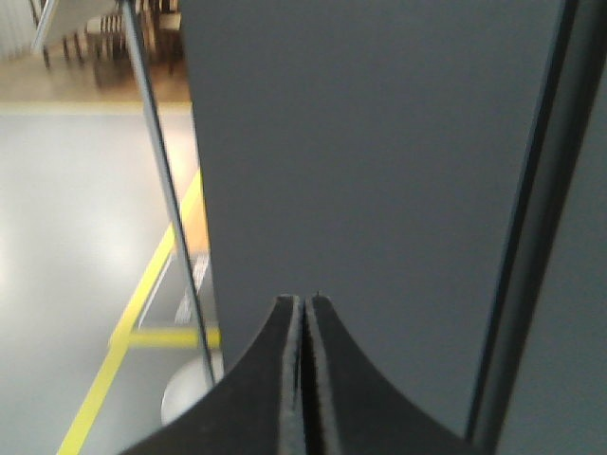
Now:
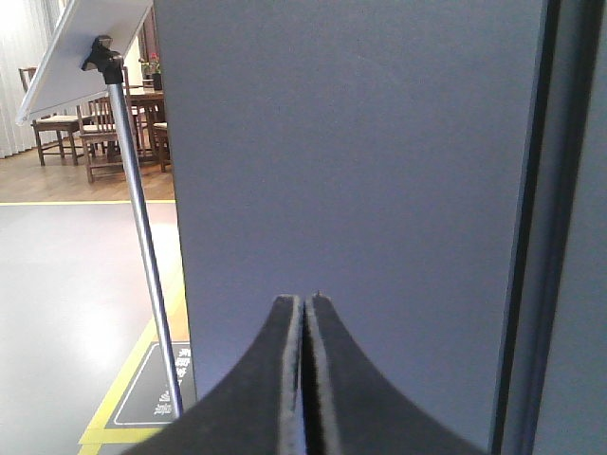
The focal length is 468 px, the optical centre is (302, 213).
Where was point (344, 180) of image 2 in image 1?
[358, 121]
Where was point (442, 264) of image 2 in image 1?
[447, 202]
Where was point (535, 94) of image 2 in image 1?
[553, 39]
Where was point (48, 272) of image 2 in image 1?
[66, 180]
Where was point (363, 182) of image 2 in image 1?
[376, 123]
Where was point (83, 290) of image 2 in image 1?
[101, 199]
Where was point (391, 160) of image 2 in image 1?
[404, 102]
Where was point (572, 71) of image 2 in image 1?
[593, 15]
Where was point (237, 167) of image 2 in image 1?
[254, 107]
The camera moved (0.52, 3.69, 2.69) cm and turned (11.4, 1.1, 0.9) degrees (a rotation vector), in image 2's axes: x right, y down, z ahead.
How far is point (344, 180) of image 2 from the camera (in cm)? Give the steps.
In image 1: (358, 121)
Lens distortion: small
With the camera's turn undone = (358, 121) rotated by (-11.4, -1.1, -0.9) degrees = (347, 215)
Parallax in y = 215 − 180 = 35 px
Pixels from centre = 215 − 213 = 2 px
Depth = (focal length × move down − pixels from centre × move ahead) / parallax = (468 × 3.69 − 2 × 2.69) / 35 = (1726.92 − 5.38) / 35 = 1721.54 / 35 = 49.2 cm
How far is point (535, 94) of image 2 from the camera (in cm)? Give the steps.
In image 1: (553, 39)
Lens distortion: small
With the camera's turn undone = (553, 39) rotated by (-11.4, -1.1, -0.9) degrees = (527, 137)
Parallax in y = 137 − 94 = 43 px
Pixels from centre = 137 − 213 = -76 px
Depth = (focal length × move down − pixels from centre × move ahead) / parallax = (468 × 3.69 − (-76) × 2.69) / 43 = (1726.92 − (-204.44)) / 43 = 1931.36 / 43 = 44.9 cm
